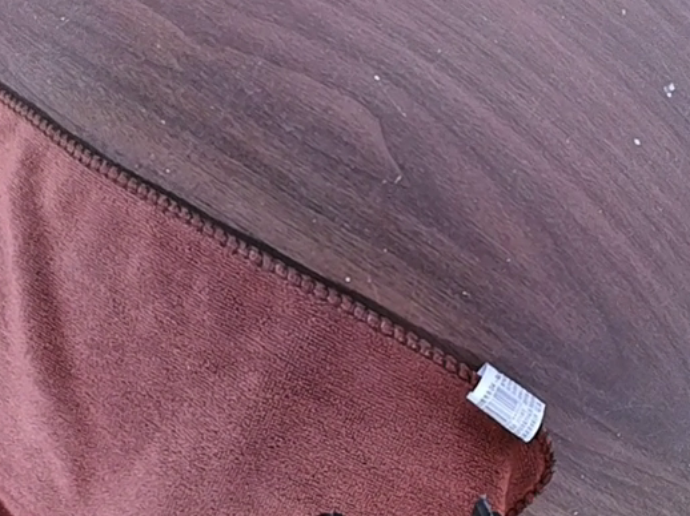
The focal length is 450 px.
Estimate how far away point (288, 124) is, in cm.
14.1
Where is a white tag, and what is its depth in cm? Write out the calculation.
Location: (497, 394)
Edge pixels: (496, 418), (519, 385)
Size in pixels = √((519 − 496)² + (418 − 385)²) = 40 px
Physical size ≈ 1.3 cm
Distance = focal length × physical size / size in pixels = 450 × 1.3 / 40 = 14.6 cm
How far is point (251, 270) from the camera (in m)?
0.140
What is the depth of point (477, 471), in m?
0.149
